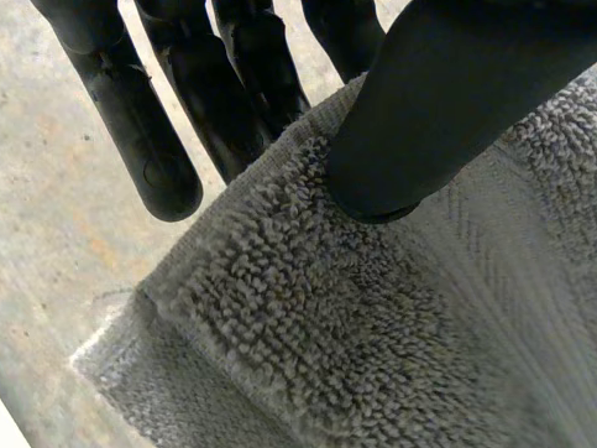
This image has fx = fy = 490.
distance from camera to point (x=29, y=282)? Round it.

72 cm

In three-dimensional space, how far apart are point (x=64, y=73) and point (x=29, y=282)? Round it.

33 cm

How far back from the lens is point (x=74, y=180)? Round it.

74 cm

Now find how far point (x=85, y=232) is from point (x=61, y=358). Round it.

18 cm

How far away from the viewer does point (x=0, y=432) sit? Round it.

68 cm

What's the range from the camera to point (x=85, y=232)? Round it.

73 cm

